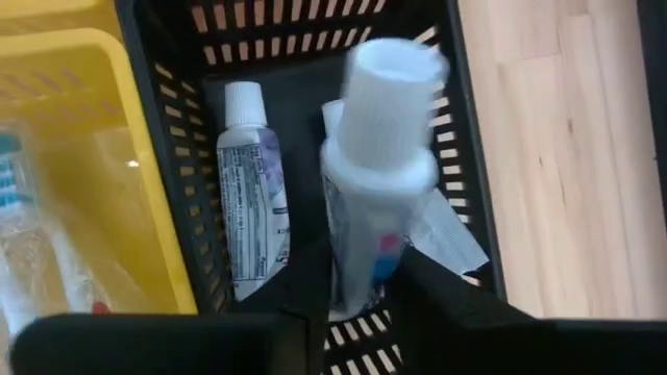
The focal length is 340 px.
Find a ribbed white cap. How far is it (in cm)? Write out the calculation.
Location: (244, 102)
Edge pixels: (226, 105), (263, 102)
Apparent span = sqrt((263 - 226)**2 + (105 - 102)**2) = 37 px
Physical span ~ 1.5 cm
Depth = focal length * physical span / apparent span = 340 * 1.5 / 37 = 13.8 cm
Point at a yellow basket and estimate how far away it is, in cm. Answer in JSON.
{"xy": [70, 102], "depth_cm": 11.8}
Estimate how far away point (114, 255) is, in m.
0.144
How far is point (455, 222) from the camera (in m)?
0.140
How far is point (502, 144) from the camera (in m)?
0.193
